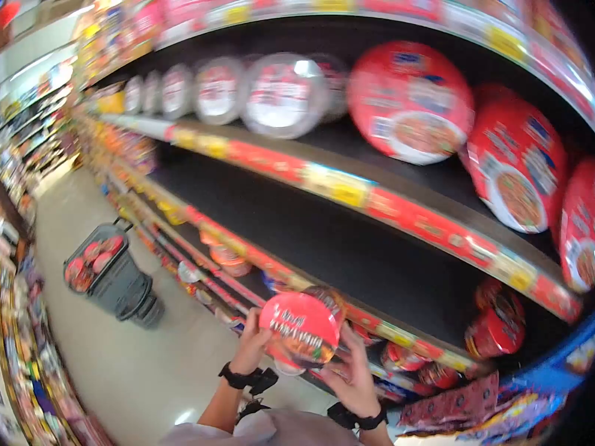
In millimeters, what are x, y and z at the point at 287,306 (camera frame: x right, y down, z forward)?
(-13, 126, 329)

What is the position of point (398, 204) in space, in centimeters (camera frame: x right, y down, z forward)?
(12.0, -2.1, 25.2)

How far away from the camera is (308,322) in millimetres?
313

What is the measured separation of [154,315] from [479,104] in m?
1.76

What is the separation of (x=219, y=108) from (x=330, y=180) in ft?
0.84

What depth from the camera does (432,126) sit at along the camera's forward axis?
0.871ft

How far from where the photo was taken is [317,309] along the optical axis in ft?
1.01

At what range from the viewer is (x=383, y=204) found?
10.23 inches

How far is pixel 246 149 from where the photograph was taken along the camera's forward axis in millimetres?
338

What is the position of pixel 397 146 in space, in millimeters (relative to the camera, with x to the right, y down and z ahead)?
(152, -113, 305)

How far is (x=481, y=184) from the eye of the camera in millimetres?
236

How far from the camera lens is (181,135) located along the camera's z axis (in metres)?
0.41

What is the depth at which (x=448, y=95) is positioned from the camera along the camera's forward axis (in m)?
0.23

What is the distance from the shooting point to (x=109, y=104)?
0.62 m
